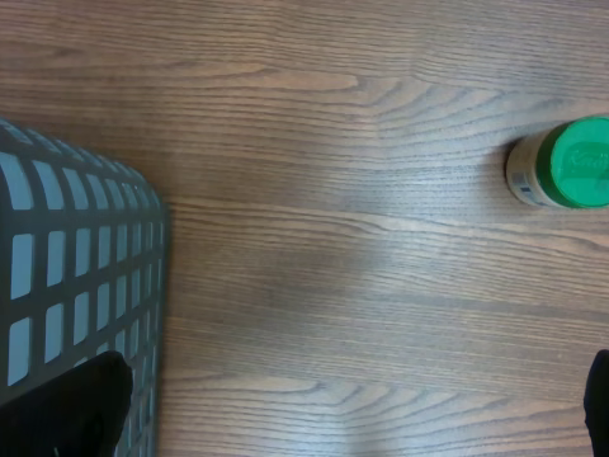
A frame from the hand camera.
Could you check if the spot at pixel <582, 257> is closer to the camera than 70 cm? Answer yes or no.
yes
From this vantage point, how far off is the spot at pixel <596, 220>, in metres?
I'd estimate 0.355 m.
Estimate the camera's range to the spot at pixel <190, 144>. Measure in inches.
15.3 in, roughly.
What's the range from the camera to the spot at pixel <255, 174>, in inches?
I'd estimate 15.1 in.
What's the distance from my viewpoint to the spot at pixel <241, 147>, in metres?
0.384 m.
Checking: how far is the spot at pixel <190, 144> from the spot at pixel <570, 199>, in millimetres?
About 319 mm apart.
